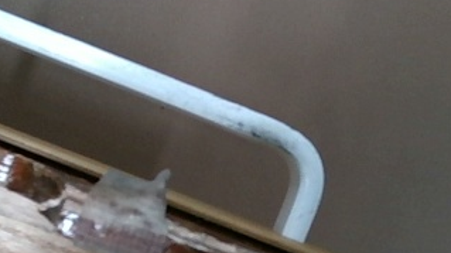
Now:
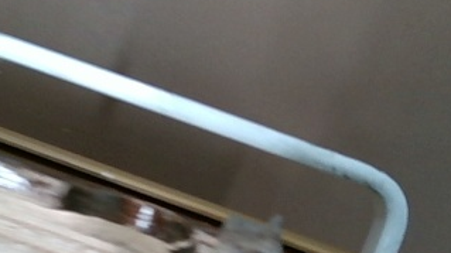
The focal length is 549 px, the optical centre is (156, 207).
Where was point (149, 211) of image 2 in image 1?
[11, 162]
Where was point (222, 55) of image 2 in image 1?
[149, 20]
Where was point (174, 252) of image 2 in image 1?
[43, 212]
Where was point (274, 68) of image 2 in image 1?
[205, 37]
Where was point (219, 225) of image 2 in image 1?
[96, 181]
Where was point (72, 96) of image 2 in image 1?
out of view
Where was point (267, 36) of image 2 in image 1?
[198, 1]
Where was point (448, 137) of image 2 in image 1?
[386, 118]
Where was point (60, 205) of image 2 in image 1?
out of view
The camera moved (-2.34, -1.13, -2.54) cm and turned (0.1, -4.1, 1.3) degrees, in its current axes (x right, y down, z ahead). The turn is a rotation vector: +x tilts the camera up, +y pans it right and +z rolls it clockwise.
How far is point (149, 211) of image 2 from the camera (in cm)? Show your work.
Match in image 1: (11, 162)
Lens distortion: small
With the camera's turn undone = (11, 162) rotated by (-0.1, 4.1, -1.3) degrees = (51, 166)
Parallax in x = 51 − 149 = -98 px
Pixels from centre = 51 − 156 = -105 px
Depth = (focal length × move right − pixels from centre × move ahead) / parallax = (549 × (-2.34) − (-105) × (-2.54)) / (-98) = (-1284.66 − 266.7) / (-98) = -1551.36 / (-98) = 15.8 cm
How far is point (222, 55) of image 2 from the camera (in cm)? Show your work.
Match in image 1: (149, 20)
Lens distortion: small
With the camera's turn undone = (149, 20) rotated by (-0.1, 4.1, -1.3) degrees = (184, 21)
Parallax in x = 184 − 222 = -38 px
Pixels from centre = 184 − 156 = 28 px
Depth = (focal length × move right − pixels from centre × move ahead) / parallax = (549 × (-2.34) − 28 × (-2.54)) / (-38) = (-1284.66 − (-71.12)) / (-38) = -1213.54 / (-38) = 31.9 cm
